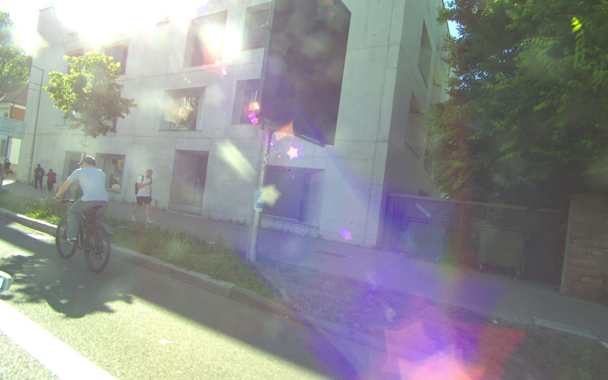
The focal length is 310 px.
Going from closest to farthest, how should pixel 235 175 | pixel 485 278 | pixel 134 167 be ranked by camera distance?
1. pixel 485 278
2. pixel 235 175
3. pixel 134 167

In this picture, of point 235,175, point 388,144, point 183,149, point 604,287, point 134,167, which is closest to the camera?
point 604,287

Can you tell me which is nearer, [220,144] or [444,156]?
[444,156]

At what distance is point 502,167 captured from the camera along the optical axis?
707cm

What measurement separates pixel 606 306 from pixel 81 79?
14.1 meters

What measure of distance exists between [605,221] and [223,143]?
1306 centimetres

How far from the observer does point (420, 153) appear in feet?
51.4

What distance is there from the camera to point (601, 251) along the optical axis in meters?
6.55

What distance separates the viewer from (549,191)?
9890 millimetres

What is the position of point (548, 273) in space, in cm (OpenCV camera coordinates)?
(685, 202, 880)

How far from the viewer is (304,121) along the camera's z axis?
6254mm

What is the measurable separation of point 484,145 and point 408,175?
20.2 feet

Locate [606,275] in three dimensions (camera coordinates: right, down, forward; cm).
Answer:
(626, 154, 649)

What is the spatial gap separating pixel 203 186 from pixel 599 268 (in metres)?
16.6

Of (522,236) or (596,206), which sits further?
(522,236)

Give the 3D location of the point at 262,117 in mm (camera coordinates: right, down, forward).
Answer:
(-759, -1377, 5557)

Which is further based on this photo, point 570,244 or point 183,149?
point 183,149

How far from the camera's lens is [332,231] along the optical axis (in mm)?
11413

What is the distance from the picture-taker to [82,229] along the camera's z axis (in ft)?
16.6

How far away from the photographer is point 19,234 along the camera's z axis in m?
7.08

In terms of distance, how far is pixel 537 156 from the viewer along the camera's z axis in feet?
22.1

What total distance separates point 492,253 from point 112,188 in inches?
362

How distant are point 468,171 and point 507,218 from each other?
11.4 feet
